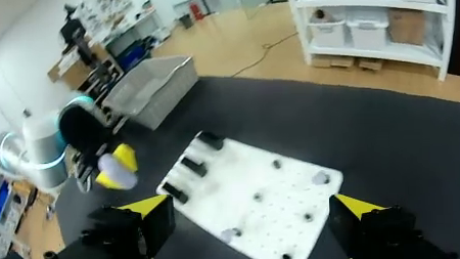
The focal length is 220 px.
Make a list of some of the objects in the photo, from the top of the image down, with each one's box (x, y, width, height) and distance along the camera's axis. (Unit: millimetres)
brown cardboard box: [389, 9, 36, 36]; 1204 mm
white storage bin: [347, 10, 42, 41]; 1281 mm
white storage bin: [309, 20, 37, 28]; 1496 mm
white metal shelf: [310, 42, 133, 26]; 1173 mm
gray plastic bin: [103, 56, 95, 74]; 713 mm

